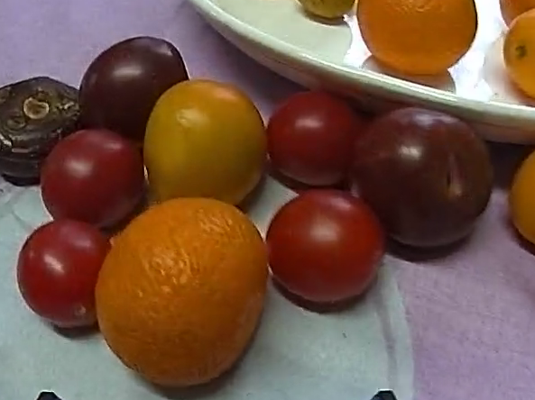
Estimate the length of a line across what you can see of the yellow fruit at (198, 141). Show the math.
True size ≈ 3.5 cm
Edges: (144, 140), (266, 143)
Apparent size = sqrt((266 - 144)^2 + (143 - 140)^2) = 122 px
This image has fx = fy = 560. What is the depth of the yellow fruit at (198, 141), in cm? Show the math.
Distance = focal length * true size / apparent size = 560 * 3.5 / 122 = 16.1 cm
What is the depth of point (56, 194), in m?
0.159
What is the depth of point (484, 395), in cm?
12.8
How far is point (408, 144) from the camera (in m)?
0.138
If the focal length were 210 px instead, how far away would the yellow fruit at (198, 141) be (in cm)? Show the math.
Distance = focal length * true size / apparent size = 210 * 3.5 / 122 = 6.0 cm
